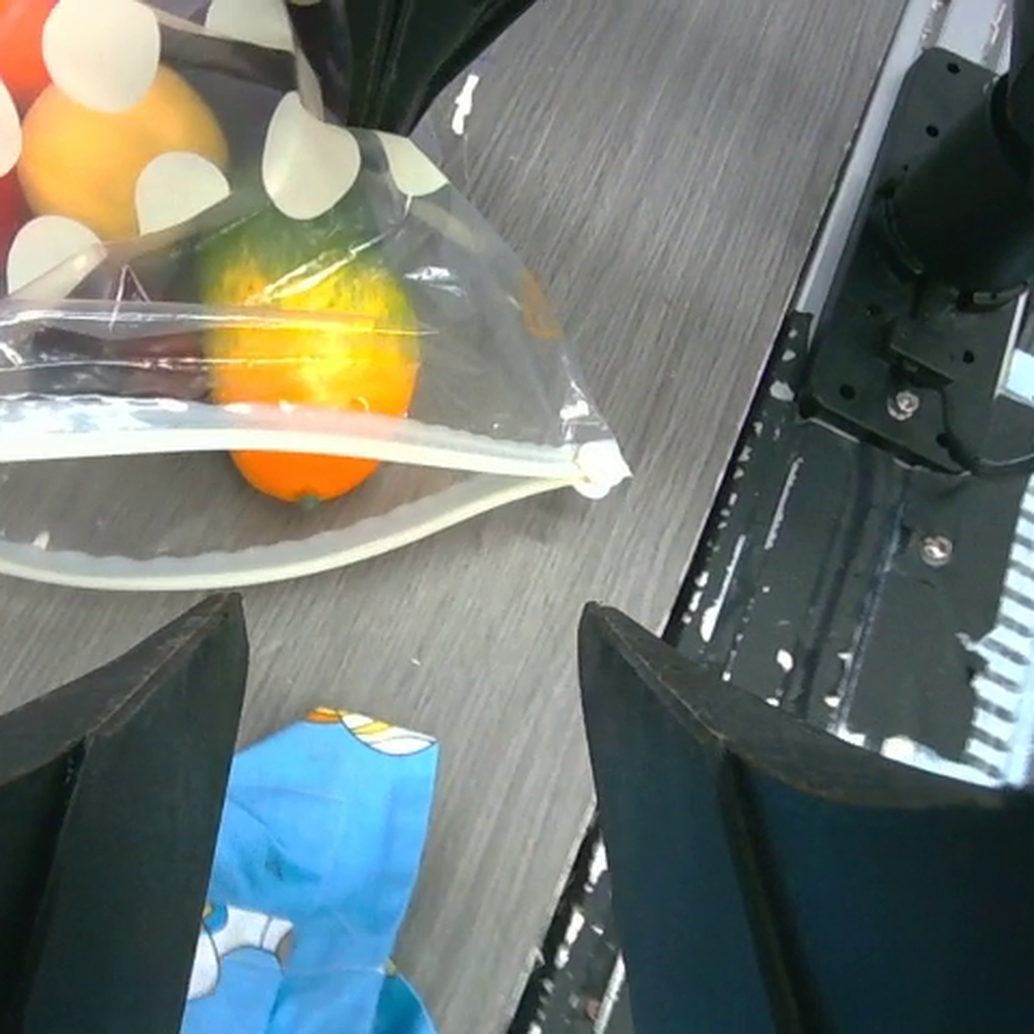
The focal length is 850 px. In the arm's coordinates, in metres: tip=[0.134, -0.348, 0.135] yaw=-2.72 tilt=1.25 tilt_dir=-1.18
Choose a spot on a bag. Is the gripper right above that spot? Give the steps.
Bag: at (100, 259)
Going straight down, the gripper lands at: (368, 715)
Offset right in the picture ≈ -0.079 m
Offset up in the picture ≈ 0.105 m
Picture right, in the arm's axes = (cos(yaw), sin(yaw)) = (cos(-2.72), sin(-2.72)) = (-0.912, -0.409)
Picture up, in the arm's axes = (-sin(yaw), cos(yaw)) = (0.409, -0.912)
Move = offset right · picture right + offset up · picture up = -0.079 · (-0.912, -0.409) + 0.105 · (0.409, -0.912) = (0.115, -0.063) m
New position = tip + move = (0.134, -0.348) + (0.115, -0.063) = (0.249, -0.411) m
Distance to move = √(0.115² + (-0.063)²) = 0.131 m
Lined up (within 0.02 m)? 0.131 ≥ 0.02, so no
